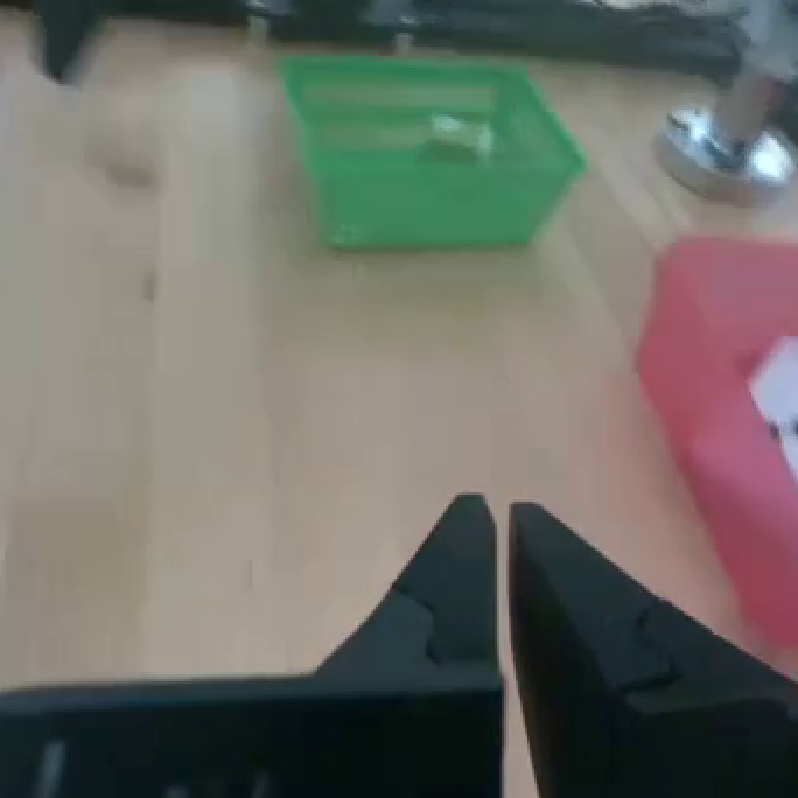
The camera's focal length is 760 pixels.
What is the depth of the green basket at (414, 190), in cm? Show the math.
True size ≈ 15.4 cm
Edges: (299, 152), (579, 152)
Apparent size = 579 − 299 = 280 px
Depth = focal length × true size ÷ apparent size = 760 × 15.4 ÷ 280 = 41.8 cm
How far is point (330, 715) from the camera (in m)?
0.035
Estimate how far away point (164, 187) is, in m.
0.416
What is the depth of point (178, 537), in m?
0.281
